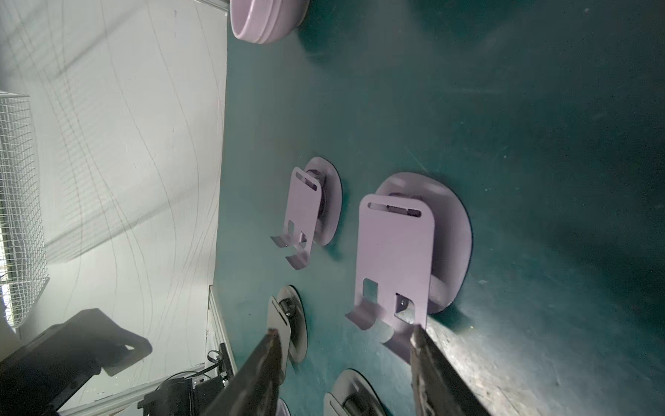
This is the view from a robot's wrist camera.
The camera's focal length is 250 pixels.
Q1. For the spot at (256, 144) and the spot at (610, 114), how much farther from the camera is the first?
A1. 34 centimeters

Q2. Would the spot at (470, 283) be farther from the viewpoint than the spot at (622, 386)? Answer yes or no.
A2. yes

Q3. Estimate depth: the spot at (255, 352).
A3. 8 centimeters

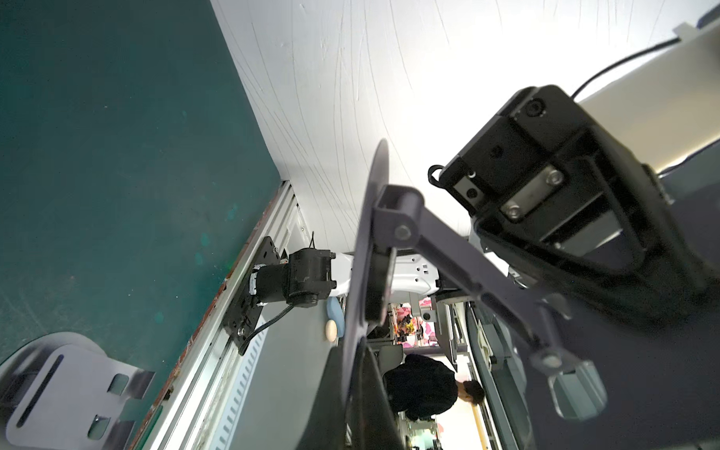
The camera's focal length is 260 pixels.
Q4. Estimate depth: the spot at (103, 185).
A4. 25 centimeters

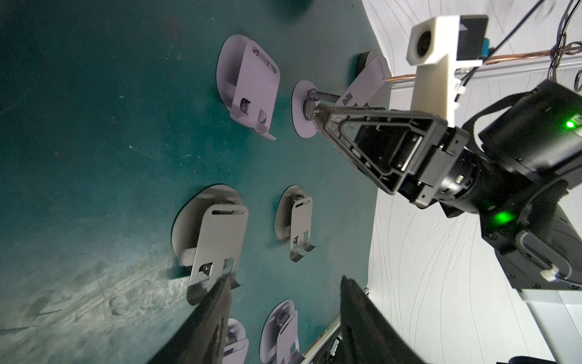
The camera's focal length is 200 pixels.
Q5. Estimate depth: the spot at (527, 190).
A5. 18 centimeters

